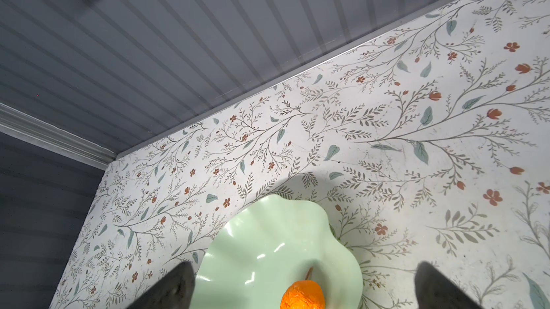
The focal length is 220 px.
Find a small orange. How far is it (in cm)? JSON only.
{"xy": [302, 308], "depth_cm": 23.7}
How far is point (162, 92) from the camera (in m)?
0.560
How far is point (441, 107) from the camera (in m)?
0.320
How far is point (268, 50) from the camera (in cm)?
49.3
